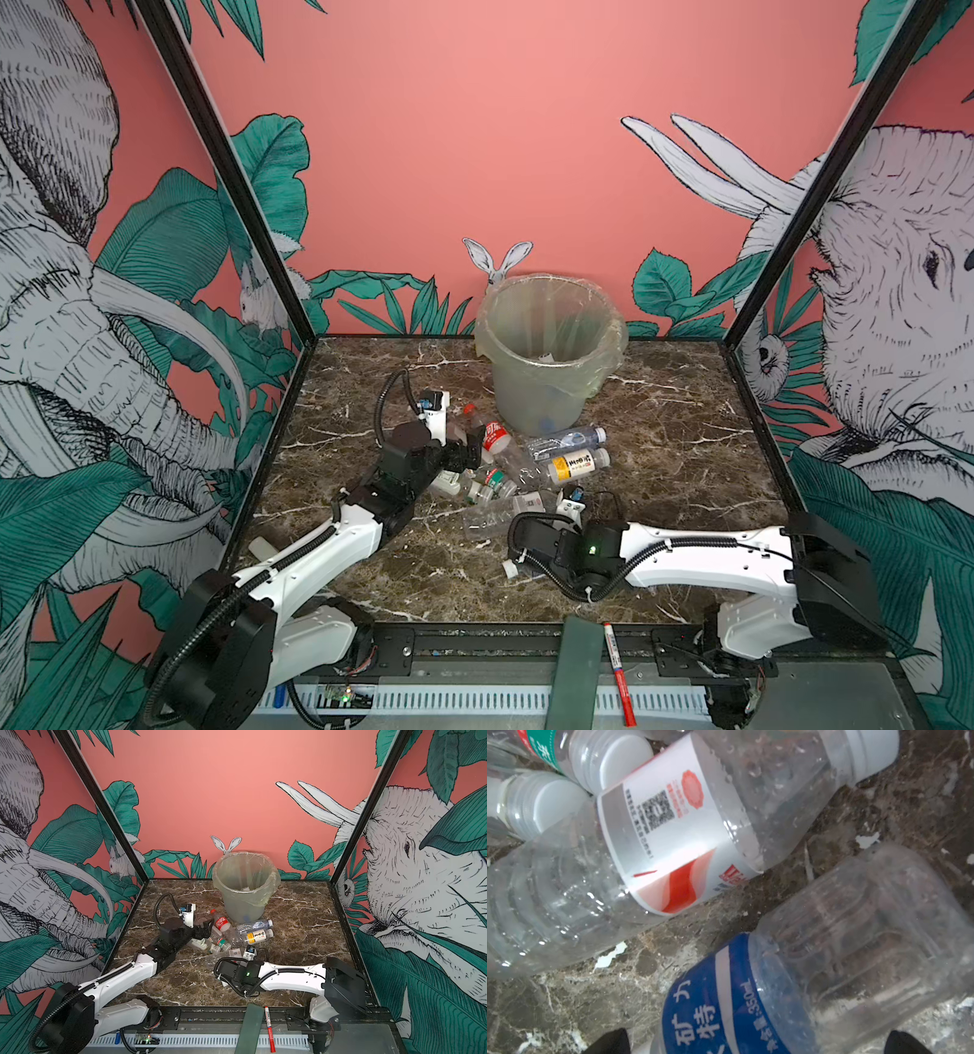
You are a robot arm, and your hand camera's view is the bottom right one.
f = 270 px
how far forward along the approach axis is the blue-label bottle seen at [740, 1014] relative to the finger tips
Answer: 0.007 metres
